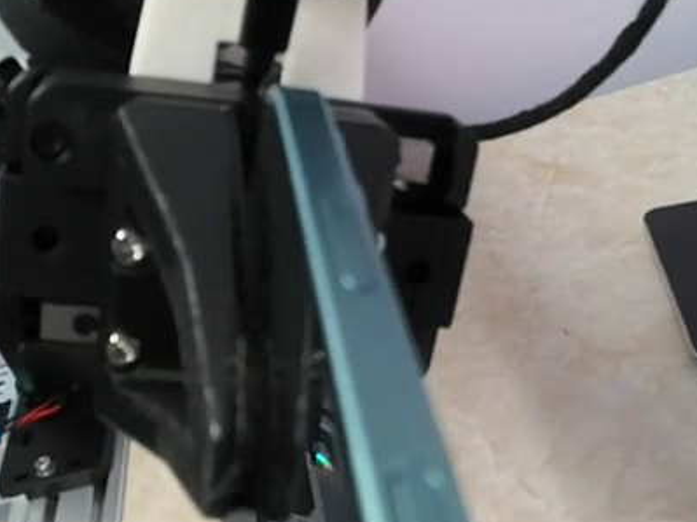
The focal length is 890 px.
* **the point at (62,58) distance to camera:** 9 inches.
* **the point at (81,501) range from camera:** 18 inches.
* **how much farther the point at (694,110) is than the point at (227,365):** 20 inches.
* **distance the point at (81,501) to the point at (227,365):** 16 inches.
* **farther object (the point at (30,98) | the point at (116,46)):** The point at (116,46).
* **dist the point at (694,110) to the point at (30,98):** 23 inches.
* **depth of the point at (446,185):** 8 inches.
